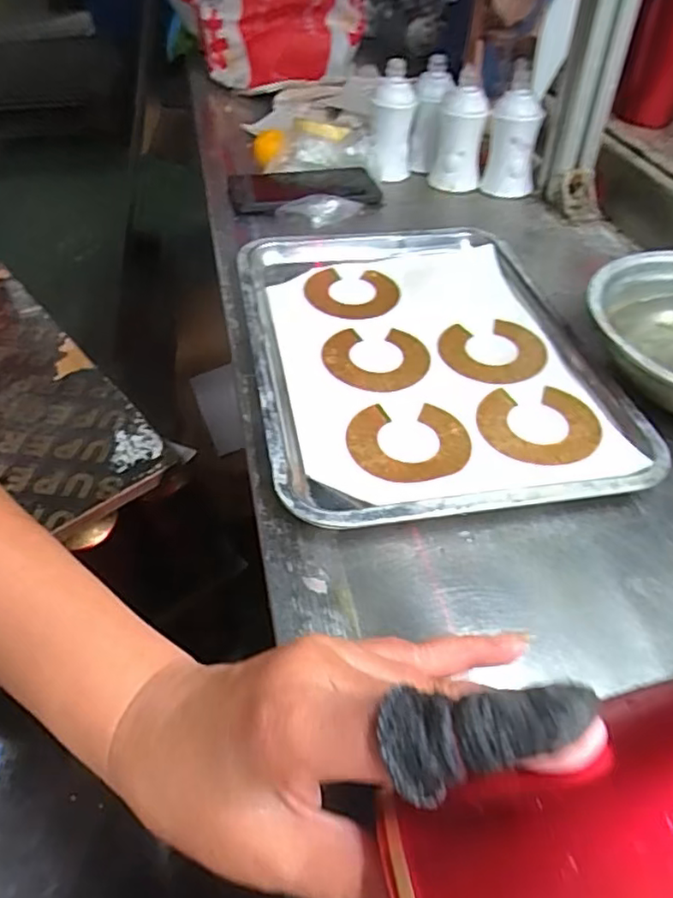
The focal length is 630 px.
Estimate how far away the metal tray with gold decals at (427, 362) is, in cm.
49.2
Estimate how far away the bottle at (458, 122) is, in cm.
71.5
